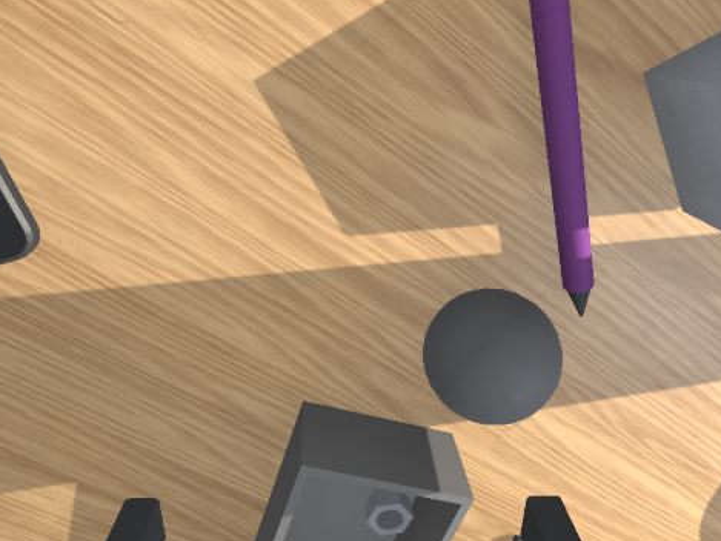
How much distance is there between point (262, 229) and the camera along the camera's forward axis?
7.95 inches

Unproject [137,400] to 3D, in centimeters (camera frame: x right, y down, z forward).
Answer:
(-9.6, 5.6, 23.0)

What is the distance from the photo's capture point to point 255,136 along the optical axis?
0.187 m

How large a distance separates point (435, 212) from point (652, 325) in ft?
0.360

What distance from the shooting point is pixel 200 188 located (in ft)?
0.634

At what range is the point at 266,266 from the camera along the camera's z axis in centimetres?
20.8

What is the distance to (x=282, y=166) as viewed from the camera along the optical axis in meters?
0.192

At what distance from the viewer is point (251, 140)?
0.188 m

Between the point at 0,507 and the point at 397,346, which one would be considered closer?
the point at 397,346

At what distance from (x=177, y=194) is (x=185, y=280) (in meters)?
0.035

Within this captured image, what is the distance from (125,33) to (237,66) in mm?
36

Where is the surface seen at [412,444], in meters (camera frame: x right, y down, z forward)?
(0.022, 0.075, 0.234)

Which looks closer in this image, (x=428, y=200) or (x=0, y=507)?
(x=428, y=200)

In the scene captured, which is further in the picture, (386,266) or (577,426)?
(577,426)

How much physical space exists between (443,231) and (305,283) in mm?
57

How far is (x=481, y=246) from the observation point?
0.212 m

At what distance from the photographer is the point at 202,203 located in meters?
0.196
